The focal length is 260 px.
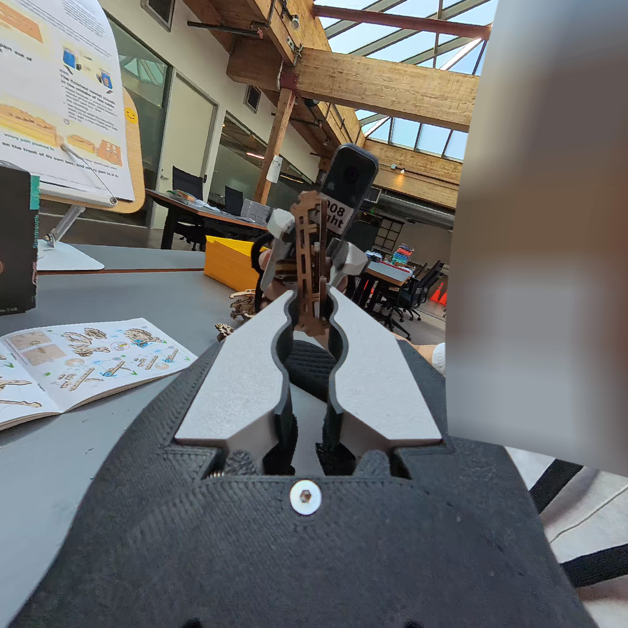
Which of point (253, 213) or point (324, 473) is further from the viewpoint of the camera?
point (253, 213)

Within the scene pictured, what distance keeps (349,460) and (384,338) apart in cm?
22.7

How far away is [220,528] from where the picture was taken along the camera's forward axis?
0.046m

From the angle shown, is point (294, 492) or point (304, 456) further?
point (304, 456)

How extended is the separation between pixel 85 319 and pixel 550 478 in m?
0.538

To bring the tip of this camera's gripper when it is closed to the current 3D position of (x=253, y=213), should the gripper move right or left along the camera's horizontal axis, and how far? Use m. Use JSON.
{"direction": "left", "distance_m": 0.776}

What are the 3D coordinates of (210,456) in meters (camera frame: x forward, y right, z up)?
(0.061, -0.024, -0.033)

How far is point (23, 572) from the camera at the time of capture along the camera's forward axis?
0.469 ft

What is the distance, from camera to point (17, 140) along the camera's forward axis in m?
0.369

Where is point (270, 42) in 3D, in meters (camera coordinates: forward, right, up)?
(4.235, -0.697, 4.372)

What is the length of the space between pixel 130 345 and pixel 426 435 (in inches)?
15.15

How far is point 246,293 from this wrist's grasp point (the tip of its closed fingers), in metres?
0.376

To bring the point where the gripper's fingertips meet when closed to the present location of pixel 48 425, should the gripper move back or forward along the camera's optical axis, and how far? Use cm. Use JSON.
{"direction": "forward", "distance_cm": 6.5}

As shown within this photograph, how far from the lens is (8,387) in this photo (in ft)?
0.739

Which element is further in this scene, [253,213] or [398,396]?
[253,213]

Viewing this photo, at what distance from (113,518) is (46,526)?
0.192m

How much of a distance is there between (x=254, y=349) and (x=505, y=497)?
0.075 meters

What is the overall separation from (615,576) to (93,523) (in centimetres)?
27.2

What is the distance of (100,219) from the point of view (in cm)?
382.8

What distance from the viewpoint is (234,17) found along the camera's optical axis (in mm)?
3951

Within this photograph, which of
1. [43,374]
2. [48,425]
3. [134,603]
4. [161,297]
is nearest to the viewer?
[134,603]

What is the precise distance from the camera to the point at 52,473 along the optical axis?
0.618ft

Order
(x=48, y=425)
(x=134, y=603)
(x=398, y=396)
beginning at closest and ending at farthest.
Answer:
(x=134, y=603) < (x=398, y=396) < (x=48, y=425)

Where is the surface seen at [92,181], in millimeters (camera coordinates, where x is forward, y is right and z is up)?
(452, -381, 227)

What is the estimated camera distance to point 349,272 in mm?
158

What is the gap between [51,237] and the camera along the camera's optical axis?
51.5 centimetres

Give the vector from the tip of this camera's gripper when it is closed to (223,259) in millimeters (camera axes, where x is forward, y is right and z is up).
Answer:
(523, -231, 126)
